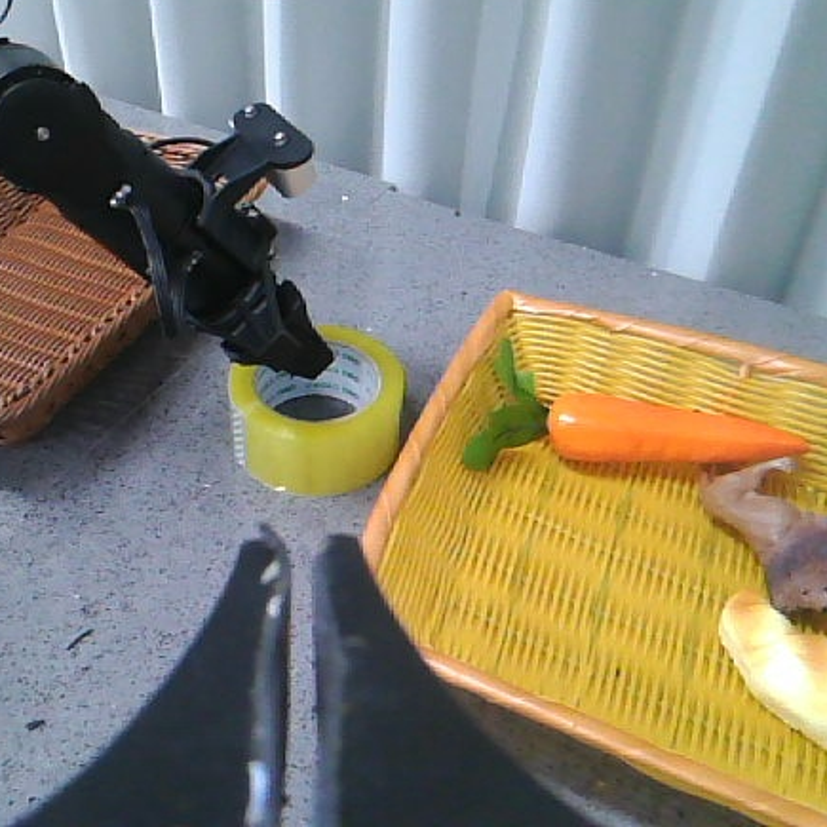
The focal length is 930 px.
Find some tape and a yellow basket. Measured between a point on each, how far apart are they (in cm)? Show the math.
Tape: pixel (322, 436), depth ≈ 54.2 cm
Yellow basket: pixel (561, 588), depth ≈ 50.2 cm
Gap in the image plane ≈ 14.9 cm
Depth gap = 54.2 - 50.2 = 4.0 cm
Total distance = √(gap in the image plane² + depth gap²) = √(14.9² + 4.0²) = 15.4 cm
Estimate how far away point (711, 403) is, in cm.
56.8
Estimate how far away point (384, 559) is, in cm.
45.4
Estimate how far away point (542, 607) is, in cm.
49.0
